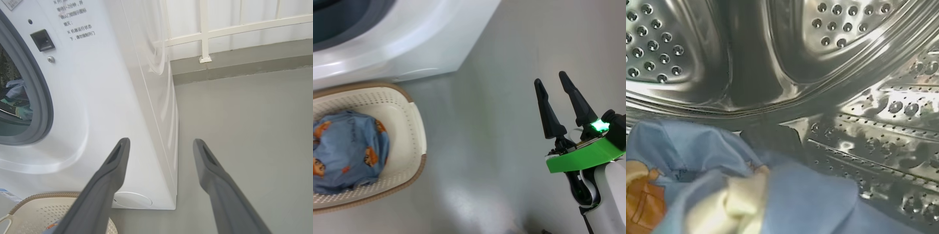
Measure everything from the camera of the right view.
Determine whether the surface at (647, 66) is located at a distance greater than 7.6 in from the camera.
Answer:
Yep
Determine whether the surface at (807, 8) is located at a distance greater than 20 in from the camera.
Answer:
Nope
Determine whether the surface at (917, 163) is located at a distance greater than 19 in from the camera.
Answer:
Nope
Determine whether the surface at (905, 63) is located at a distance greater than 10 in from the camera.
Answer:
Yep
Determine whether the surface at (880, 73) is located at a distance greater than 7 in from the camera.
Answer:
Yep
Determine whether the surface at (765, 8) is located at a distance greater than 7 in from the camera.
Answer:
Yep
